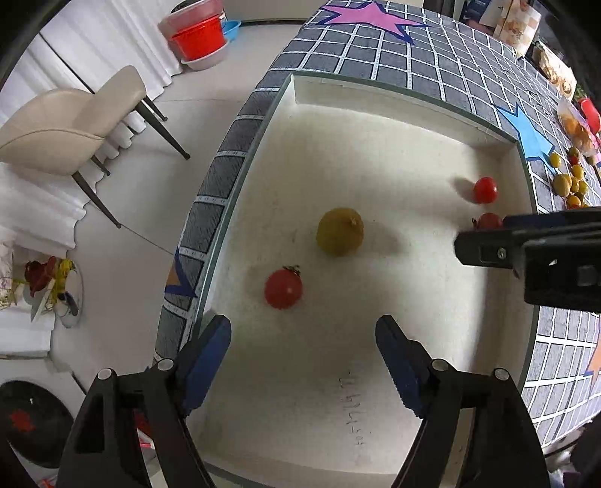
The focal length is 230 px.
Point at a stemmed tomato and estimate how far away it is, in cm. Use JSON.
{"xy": [283, 288], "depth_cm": 12.1}
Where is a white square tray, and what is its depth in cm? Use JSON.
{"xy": [406, 105], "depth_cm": 14.4}
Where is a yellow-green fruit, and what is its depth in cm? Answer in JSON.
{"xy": [340, 232], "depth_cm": 11.8}
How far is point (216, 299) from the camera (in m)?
0.124
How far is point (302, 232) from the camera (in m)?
0.145
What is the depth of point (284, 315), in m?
0.134
